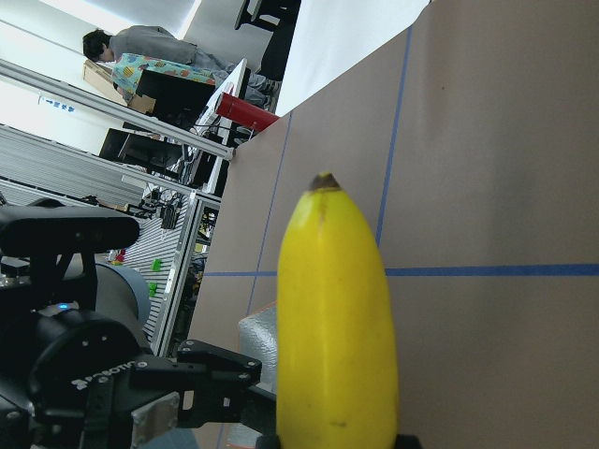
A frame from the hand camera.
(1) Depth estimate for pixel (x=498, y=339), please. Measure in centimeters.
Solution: roughly 40.1 centimeters
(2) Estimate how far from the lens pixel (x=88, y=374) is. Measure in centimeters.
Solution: roughly 24.6 centimeters
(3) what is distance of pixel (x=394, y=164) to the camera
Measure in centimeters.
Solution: roughly 61.6 centimeters
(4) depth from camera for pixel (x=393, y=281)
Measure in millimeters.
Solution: roughly 549 millimeters
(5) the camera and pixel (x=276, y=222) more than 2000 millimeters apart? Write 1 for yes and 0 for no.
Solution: 0
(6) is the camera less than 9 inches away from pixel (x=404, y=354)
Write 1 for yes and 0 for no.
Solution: 0
